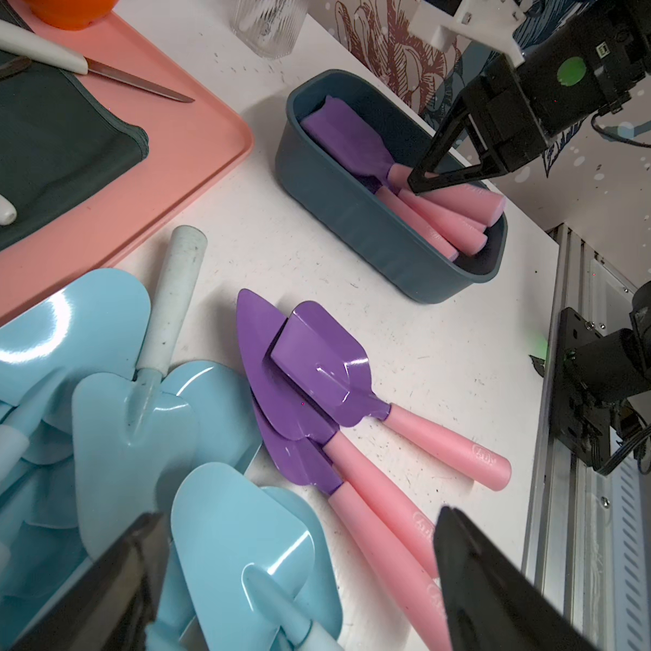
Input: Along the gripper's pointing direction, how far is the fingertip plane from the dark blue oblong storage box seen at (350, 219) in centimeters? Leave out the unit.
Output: 27.5
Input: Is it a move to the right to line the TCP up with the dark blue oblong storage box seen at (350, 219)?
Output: yes
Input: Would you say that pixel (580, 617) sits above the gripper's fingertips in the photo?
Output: no
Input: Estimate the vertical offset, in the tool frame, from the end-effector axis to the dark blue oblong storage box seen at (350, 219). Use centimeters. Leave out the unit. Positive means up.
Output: 1.2
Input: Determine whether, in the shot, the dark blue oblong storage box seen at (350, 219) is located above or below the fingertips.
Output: above
